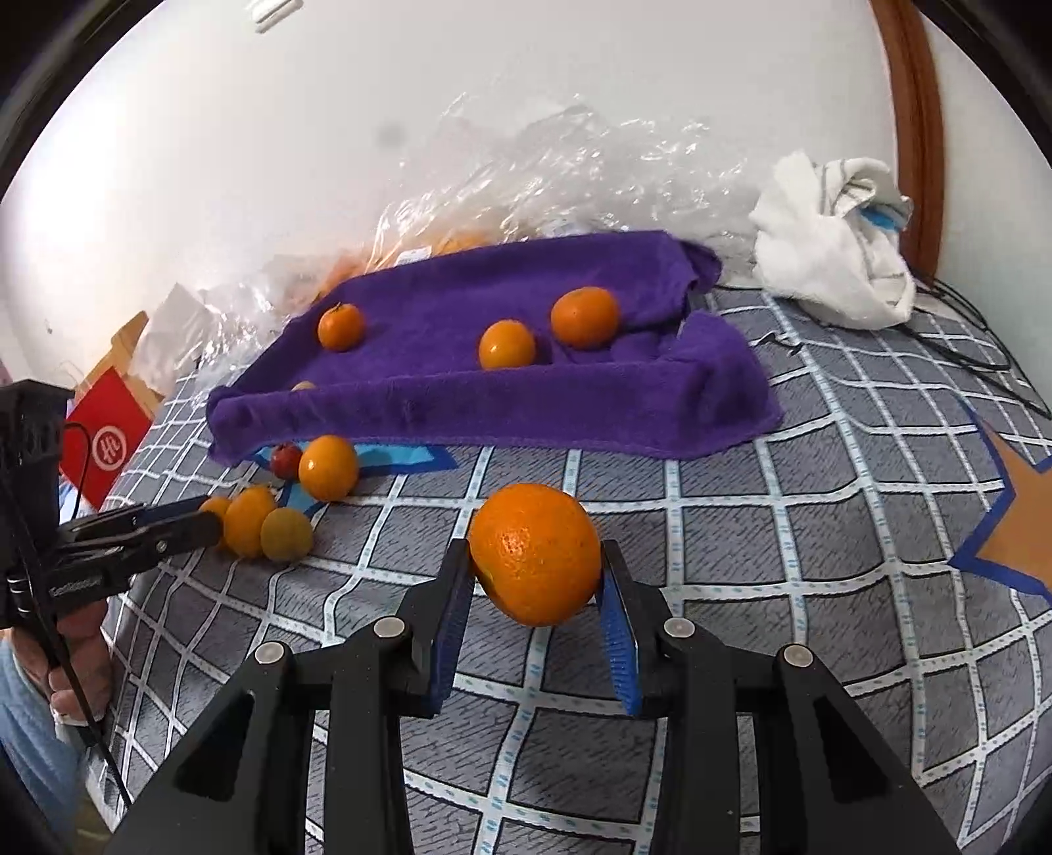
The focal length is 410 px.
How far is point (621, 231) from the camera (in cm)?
32.4
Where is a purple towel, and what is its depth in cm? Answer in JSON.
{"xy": [663, 393], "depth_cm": 15.7}
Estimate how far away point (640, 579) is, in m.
0.130
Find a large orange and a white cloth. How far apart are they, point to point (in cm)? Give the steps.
Large orange: pixel (531, 538), depth ~ 9.6 cm
White cloth: pixel (820, 250), depth ~ 18.8 cm
Difference across the image ~ 23.5 cm
Depth difference = 18.8 - 9.6 = 9.2 cm
Total distance = sqrt(difference across the image**2 + depth difference**2) = sqrt(23.5**2 + 9.2**2) = 25.2 cm
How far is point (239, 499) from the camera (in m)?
0.172
